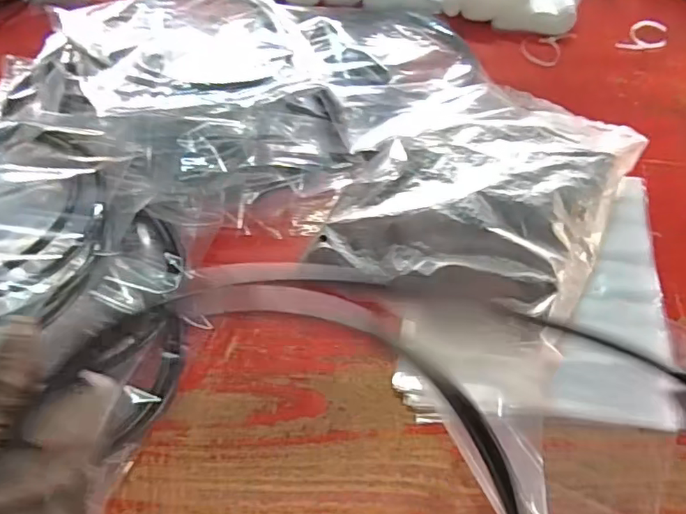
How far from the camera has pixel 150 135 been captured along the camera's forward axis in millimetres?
586

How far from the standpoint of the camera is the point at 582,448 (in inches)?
18.72

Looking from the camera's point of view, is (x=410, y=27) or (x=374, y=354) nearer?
(x=374, y=354)

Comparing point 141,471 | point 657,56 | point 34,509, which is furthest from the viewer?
point 657,56

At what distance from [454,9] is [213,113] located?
40.6 centimetres

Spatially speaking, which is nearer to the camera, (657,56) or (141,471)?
(141,471)

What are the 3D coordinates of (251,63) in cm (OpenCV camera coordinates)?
(-10.0, -22.1, 63.2)

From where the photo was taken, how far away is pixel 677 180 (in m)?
0.638

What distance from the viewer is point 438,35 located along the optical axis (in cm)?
76.6

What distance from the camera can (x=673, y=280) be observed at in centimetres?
56.0

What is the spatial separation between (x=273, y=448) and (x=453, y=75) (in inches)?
19.58

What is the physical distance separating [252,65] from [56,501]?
49.9cm

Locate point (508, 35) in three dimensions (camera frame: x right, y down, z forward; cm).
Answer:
(25.0, -33.3, 77.7)

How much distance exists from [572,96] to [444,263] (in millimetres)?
388

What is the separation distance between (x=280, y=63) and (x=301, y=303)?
0.281m

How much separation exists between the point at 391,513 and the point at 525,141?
414 millimetres

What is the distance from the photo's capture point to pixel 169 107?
583mm

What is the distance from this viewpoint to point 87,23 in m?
0.665

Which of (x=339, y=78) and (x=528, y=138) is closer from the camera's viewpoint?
(x=528, y=138)

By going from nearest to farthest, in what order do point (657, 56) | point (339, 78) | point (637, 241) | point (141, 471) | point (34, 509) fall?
point (34, 509)
point (141, 471)
point (637, 241)
point (339, 78)
point (657, 56)

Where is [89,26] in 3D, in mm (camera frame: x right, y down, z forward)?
(-283, -265, 661)

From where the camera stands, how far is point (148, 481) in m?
0.481

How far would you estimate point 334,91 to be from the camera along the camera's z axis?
64.3 centimetres
